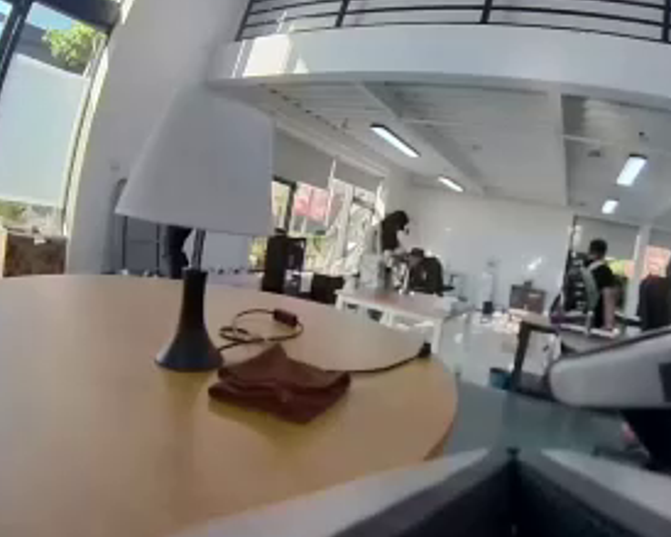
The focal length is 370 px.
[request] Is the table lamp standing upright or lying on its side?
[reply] Standing upright
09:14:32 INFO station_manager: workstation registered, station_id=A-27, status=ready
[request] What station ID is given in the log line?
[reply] The station ID is A-27.
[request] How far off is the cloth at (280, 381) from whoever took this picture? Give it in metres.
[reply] 0.45
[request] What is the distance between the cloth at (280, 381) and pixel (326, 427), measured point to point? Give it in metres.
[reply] 0.08
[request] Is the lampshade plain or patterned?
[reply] Plain
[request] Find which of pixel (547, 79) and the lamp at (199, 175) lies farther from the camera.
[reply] pixel (547, 79)
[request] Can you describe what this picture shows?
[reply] A table lamp and a folded reddish-brown cloth are on a rounded wooden-looking table, with people and other tables in a bright, open room behind.
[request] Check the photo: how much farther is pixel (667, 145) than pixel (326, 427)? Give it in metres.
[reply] 2.11
